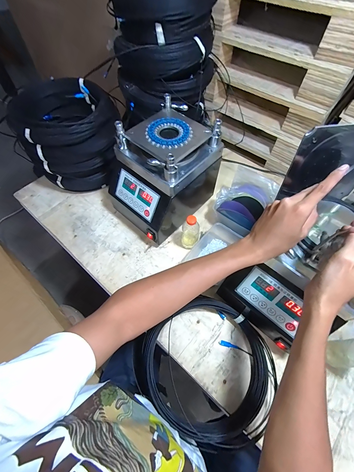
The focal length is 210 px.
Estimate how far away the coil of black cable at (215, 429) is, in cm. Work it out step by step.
Endpoints: (166, 318), (259, 439)
Actual size ~ 36.0 cm
Apparent size = sqrt((259 - 166)**2 + (439 - 318)**2) = 153 px
Distance = focal length * actual size / apparent size = 210 * 36.0 / 153 = 49.4 cm
